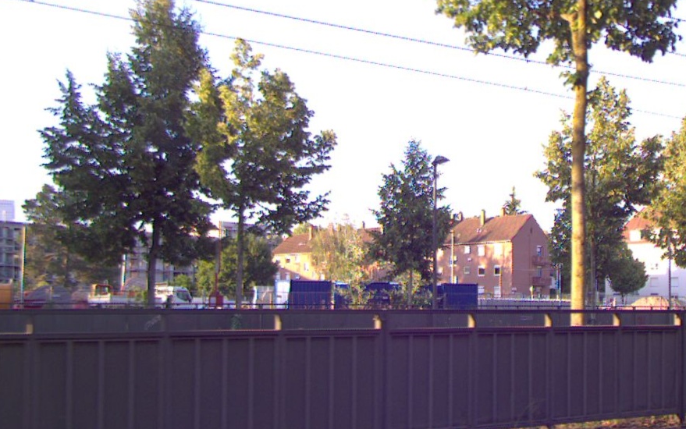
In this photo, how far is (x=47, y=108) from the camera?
86.7ft

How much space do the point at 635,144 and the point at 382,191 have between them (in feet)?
41.8

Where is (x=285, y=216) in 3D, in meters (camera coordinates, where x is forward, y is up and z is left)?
(16.83, -0.06, 1.20)

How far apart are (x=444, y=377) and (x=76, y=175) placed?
23.3 m

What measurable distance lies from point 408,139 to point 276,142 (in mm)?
16284

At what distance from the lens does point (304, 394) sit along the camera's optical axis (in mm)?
4963

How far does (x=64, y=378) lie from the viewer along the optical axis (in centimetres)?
441

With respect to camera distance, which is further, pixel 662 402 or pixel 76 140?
pixel 76 140

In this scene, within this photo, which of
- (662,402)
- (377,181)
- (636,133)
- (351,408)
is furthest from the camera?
(377,181)

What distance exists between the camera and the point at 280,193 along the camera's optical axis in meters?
17.9

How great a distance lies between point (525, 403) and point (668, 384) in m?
1.51

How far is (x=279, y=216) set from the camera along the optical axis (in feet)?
56.2

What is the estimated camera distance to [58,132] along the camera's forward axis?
2630 cm

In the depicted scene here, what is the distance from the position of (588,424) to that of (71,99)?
23161mm

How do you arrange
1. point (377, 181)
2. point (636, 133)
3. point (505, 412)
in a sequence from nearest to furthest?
point (505, 412)
point (636, 133)
point (377, 181)

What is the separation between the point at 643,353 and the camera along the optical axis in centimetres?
611

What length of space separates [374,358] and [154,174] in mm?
23100

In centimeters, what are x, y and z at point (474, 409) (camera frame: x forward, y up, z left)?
(547, -137, -97)

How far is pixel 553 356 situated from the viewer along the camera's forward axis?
5737 millimetres

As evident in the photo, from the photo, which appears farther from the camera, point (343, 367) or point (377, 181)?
point (377, 181)

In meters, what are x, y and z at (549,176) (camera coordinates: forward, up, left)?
(21.13, 1.03, -5.81)

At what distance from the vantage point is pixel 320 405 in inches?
197

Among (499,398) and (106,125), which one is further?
(106,125)
